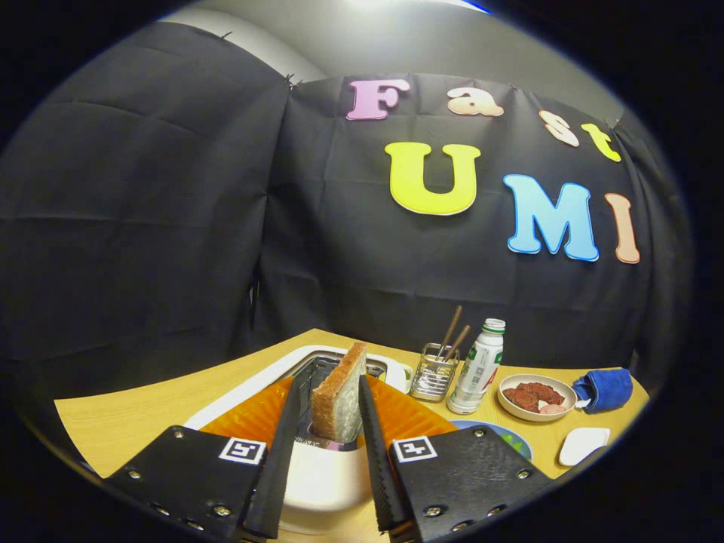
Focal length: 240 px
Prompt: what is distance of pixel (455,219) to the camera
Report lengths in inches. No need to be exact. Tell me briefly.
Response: The camera sees pixel (455,219) at a depth of 27 inches.

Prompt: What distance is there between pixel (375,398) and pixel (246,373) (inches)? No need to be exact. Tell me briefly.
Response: The distance separating pixel (375,398) and pixel (246,373) is roughly 18 inches.

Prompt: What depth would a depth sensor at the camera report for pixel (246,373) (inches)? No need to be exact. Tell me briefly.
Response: Relative to the camera, pixel (246,373) sits at a depth of 18 inches.

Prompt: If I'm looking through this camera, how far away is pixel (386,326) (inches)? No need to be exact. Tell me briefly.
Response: The distance from the camera to pixel (386,326) is 29 inches.

